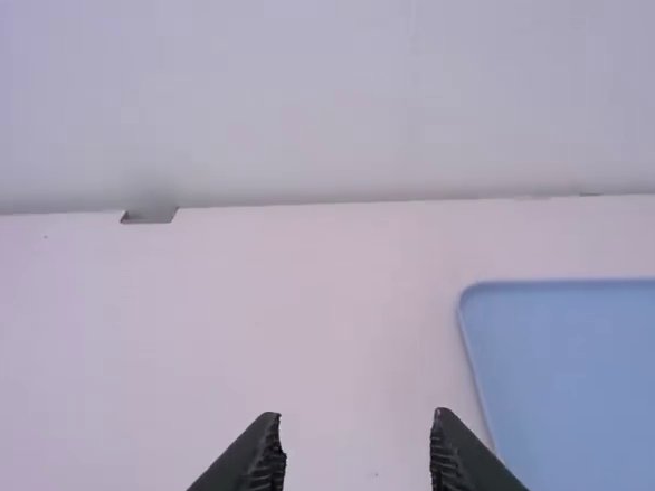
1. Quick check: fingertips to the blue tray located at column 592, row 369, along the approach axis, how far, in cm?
approx. 21.7cm
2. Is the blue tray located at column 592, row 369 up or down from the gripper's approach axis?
down
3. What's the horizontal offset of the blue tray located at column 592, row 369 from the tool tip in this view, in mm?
right by 194mm
